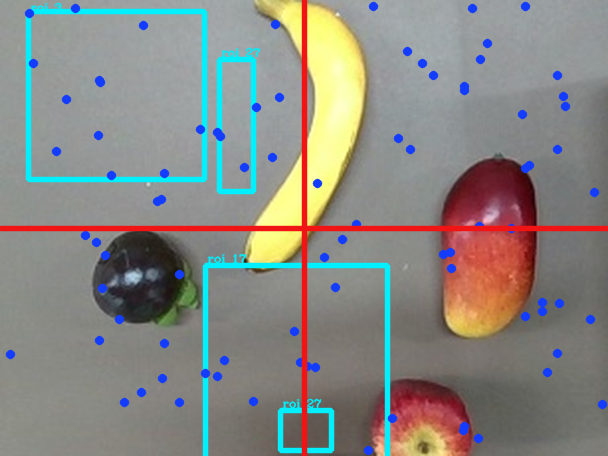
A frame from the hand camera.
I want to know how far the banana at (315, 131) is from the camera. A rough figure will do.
51 cm

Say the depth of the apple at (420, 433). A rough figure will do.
50 cm

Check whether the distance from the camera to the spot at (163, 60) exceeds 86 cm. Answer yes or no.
No

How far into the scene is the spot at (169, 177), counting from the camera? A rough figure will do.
55 cm

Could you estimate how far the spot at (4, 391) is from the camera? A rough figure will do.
58 cm

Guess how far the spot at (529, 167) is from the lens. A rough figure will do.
53 cm

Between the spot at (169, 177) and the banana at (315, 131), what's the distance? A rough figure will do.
12 cm

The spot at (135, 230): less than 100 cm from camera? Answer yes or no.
Yes

